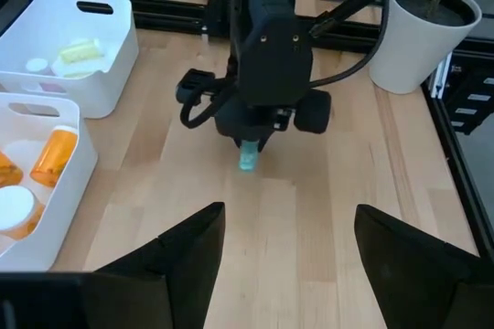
Input: Left or right: which way must the jaws travel to line up with the white cap at pixel [6, 209]?
Output: Left
Input: how far should the hand go to the side and up or down to be in front of the white pot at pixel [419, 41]
Output: Right: 217 millimeters, up: 83 millimeters
Input: Measure the sideways offset of the orange bottle at pixel [57, 152] from the jaws.
Output: Left: 255 millimeters
